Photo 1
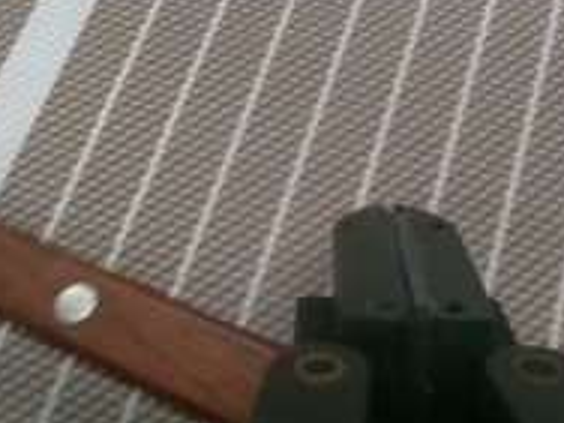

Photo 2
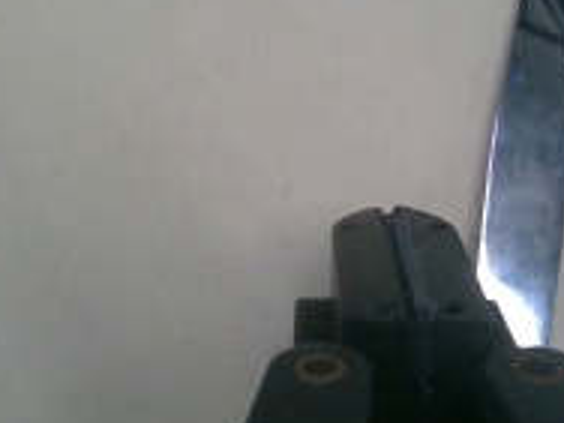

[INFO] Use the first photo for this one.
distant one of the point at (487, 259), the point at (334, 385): The point at (487, 259)
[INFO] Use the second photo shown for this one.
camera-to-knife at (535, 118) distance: 0.126 m
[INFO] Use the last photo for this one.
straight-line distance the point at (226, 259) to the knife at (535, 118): 0.066 m
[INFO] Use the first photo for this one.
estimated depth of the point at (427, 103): 0.123 m
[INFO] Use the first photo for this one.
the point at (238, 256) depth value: 0.116 m
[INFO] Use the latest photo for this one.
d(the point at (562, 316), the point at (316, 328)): 0.052 m
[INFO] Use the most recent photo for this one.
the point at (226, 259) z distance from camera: 0.127 m
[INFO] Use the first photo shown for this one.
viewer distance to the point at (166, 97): 0.127 m
